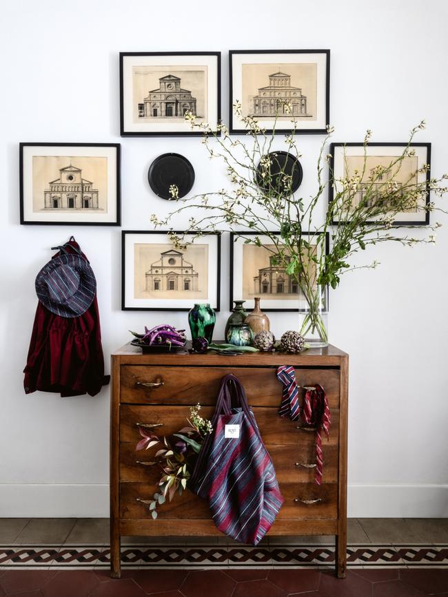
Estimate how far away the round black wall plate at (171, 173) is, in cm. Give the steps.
Edge pixels: (147, 176), (195, 176)
Real size ~ 25.3 cm
Apparent size = 195 - 147 = 48 px
Focal length ~ 450 px
Depth = focal length * real size / apparent size = 450 * 25.3 / 48 = 237.2 cm
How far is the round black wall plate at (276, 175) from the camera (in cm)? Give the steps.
Edge pixels: (255, 172), (302, 172)
Real size ~ 25.2 cm
Apparent size = 302 - 255 = 47 px
Depth = focal length * real size / apparent size = 450 * 25.2 / 47 = 241.3 cm
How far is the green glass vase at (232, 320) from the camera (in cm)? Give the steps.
Edge pixels: (241, 300), (226, 341)
Real size ~ 20.9 cm
Apparent size = sqrt((241 - 226)**2 + (341 - 300)**2) = 44 px
Depth = focal length * real size / apparent size = 450 * 20.9 / 44 = 213.8 cm
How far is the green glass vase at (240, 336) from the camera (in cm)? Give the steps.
Edge pixels: (225, 336), (253, 336)
Real size ~ 12.7 cm
Apparent size = 253 - 225 = 28 px
Depth = focal length * real size / apparent size = 450 * 12.7 / 28 = 204.1 cm
